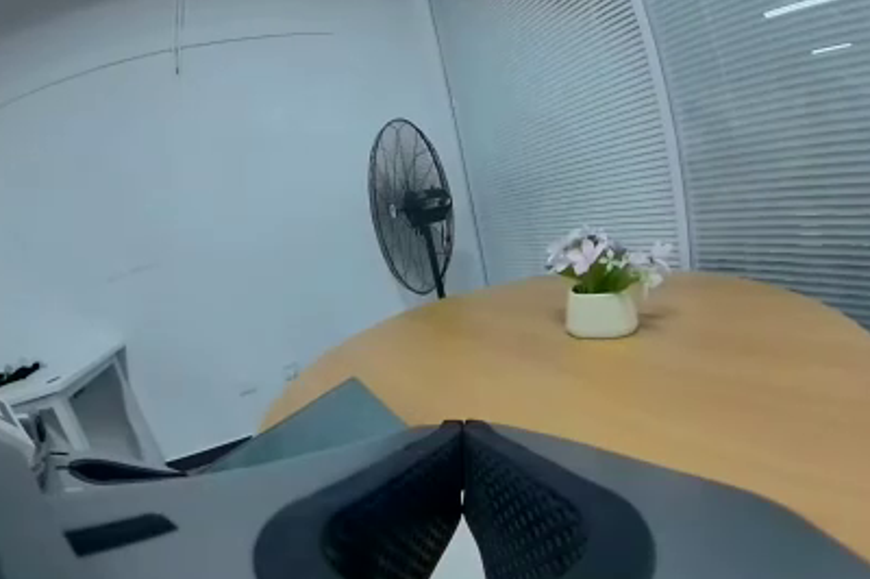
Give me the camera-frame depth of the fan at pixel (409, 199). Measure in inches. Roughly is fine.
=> Maybe 56 in.
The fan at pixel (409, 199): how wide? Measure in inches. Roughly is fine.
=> 14 in wide.
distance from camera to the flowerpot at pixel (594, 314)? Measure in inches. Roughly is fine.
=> The depth is 20 in.
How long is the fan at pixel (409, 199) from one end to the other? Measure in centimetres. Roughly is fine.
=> Roughly 76 cm at its longest.
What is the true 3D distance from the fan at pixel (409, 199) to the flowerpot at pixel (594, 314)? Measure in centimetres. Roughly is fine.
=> Approximately 107 cm.
